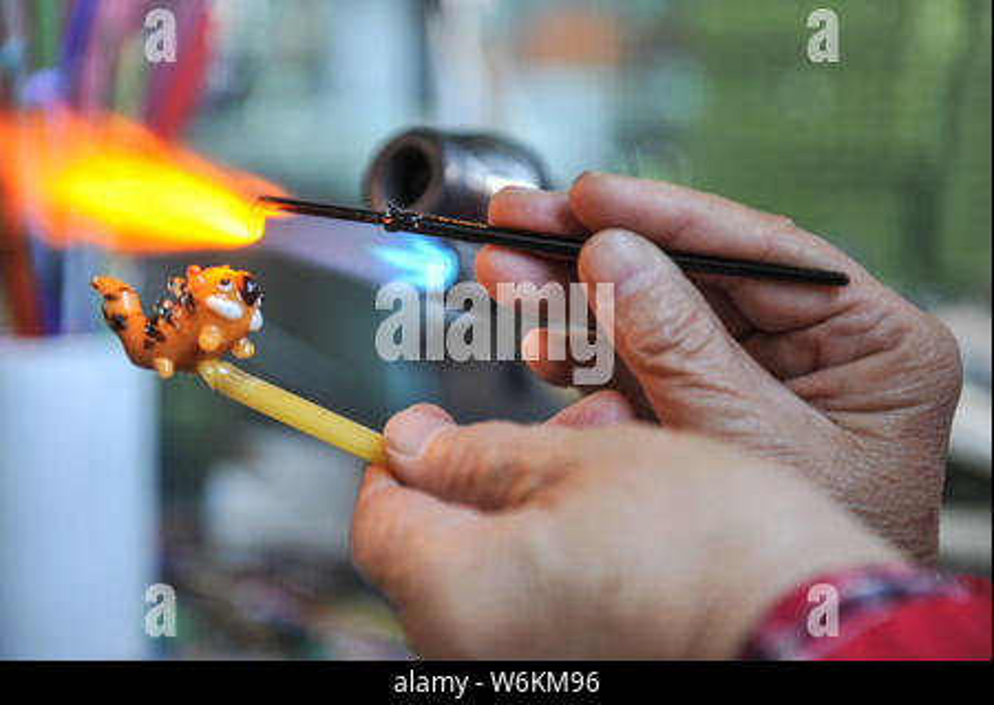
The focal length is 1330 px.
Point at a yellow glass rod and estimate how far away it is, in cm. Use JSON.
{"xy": [292, 409], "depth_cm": 34.7}
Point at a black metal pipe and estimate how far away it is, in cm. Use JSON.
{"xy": [447, 173], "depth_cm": 40.2}
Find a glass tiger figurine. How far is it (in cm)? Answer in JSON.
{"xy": [186, 319], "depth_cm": 34.0}
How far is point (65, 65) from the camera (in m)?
0.511
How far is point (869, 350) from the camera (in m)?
0.384
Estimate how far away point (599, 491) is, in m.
0.302
